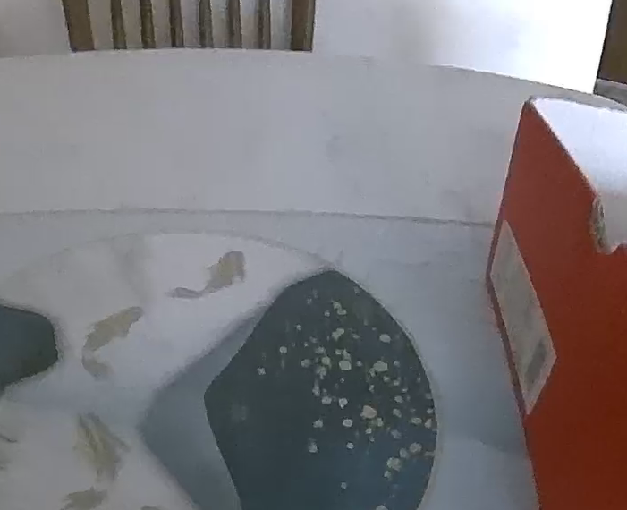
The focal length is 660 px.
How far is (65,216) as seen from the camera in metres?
0.37

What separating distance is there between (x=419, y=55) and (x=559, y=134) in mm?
984

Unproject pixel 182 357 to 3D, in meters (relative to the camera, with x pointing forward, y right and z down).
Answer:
(0.286, -0.057, 0.044)

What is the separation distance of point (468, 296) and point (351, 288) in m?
0.06

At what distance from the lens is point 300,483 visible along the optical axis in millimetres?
237

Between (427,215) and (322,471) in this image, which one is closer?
(322,471)

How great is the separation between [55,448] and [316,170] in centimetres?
25.0

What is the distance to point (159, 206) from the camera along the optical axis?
384 millimetres

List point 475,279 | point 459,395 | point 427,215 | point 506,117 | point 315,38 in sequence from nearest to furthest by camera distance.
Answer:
point 459,395
point 475,279
point 427,215
point 506,117
point 315,38

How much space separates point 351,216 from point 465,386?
0.14 meters

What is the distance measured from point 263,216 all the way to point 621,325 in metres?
0.23

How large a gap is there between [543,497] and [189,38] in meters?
1.07

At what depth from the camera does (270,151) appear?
0.45m

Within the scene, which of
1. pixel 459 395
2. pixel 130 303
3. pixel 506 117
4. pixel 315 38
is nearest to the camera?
pixel 459 395

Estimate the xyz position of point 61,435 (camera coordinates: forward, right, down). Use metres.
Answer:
(0.245, -0.100, 0.070)

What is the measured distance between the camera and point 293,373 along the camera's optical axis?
0.929ft

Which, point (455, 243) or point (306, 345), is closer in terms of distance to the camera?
point (306, 345)

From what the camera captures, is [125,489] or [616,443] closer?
[616,443]

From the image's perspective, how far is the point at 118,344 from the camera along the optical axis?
28.9 cm

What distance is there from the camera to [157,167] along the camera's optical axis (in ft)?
1.38

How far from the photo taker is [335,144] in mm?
460

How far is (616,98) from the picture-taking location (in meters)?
2.57

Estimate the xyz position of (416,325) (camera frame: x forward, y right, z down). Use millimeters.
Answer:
(317, 49, 32)
